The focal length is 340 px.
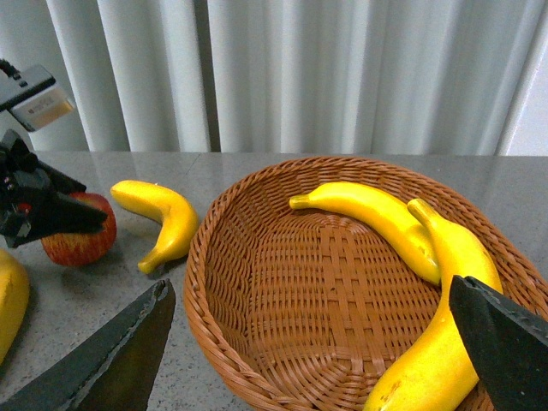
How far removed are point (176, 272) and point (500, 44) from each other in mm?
609

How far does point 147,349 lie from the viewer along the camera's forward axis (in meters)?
0.08

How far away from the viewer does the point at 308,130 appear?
64.4 cm

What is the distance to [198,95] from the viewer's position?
1.978 feet

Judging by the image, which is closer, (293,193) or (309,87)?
(293,193)

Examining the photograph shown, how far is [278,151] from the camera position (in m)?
0.67

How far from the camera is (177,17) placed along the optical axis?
53.3 cm

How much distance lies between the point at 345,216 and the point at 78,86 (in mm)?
512

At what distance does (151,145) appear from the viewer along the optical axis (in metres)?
0.66

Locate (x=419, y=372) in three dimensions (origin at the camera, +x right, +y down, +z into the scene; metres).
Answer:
(0.081, 0.090, 0.188)

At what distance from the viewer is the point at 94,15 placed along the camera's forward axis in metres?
0.56

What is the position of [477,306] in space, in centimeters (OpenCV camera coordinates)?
(5.3, 2.5, 8.8)

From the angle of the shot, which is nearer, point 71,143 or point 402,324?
point 402,324

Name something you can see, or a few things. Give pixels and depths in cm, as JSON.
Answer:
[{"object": "white curtain", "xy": [300, 69], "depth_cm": 57.2}]

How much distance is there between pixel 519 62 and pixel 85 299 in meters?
0.70

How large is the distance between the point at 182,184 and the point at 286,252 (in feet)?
0.78

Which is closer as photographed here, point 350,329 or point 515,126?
point 350,329

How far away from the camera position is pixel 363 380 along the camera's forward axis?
0.23 meters
